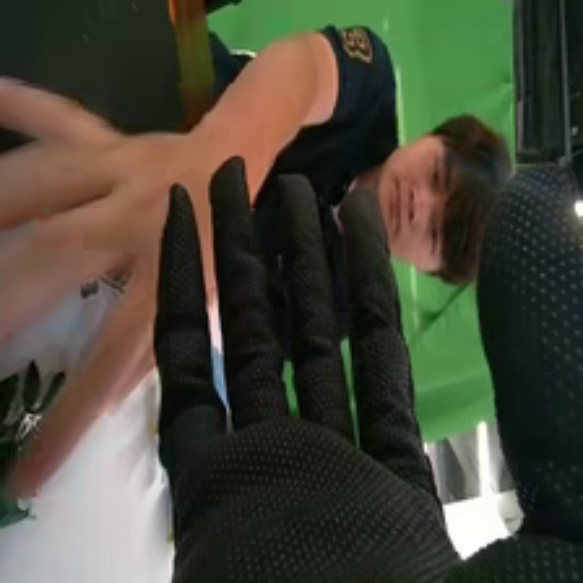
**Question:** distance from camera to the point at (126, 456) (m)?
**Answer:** 0.212 m

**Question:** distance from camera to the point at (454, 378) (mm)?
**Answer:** 1389 mm

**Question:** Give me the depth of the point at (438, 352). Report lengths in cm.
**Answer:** 138.6 cm

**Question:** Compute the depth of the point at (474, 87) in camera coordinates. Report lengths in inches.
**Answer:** 50.7 in

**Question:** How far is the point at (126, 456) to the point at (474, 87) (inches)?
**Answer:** 60.1 in

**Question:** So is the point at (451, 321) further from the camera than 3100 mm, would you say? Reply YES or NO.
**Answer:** NO

